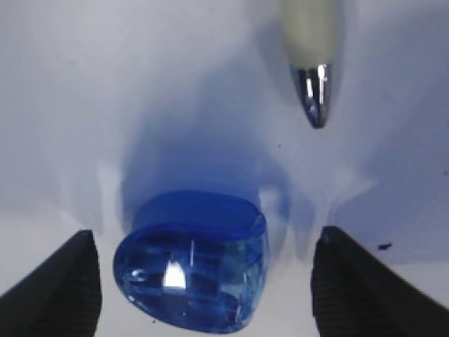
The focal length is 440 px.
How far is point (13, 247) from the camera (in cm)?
14.8
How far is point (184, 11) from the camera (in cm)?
10.5
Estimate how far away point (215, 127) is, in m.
0.116
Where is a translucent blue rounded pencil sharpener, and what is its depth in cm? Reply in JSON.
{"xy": [190, 265], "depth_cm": 11.2}
